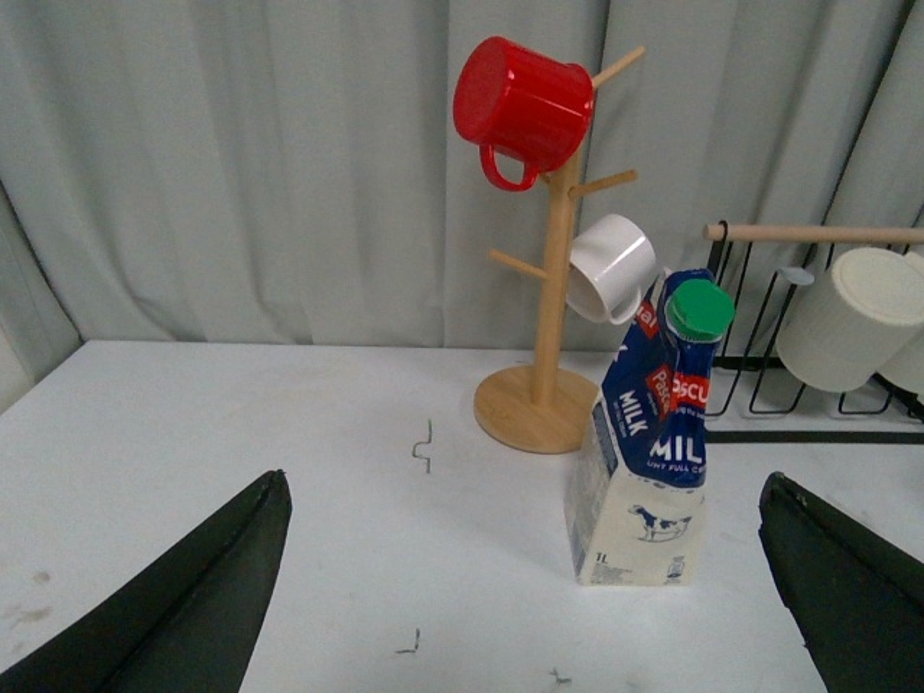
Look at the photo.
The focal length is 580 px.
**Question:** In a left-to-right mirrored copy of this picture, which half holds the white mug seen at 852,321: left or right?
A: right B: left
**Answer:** B

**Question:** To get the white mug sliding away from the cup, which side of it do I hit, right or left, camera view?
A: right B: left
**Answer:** B

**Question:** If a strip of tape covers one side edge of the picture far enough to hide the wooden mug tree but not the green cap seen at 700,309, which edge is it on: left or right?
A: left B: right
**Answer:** A

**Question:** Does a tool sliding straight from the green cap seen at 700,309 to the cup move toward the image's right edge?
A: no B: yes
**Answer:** A

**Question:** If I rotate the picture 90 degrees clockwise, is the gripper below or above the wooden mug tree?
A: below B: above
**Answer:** B

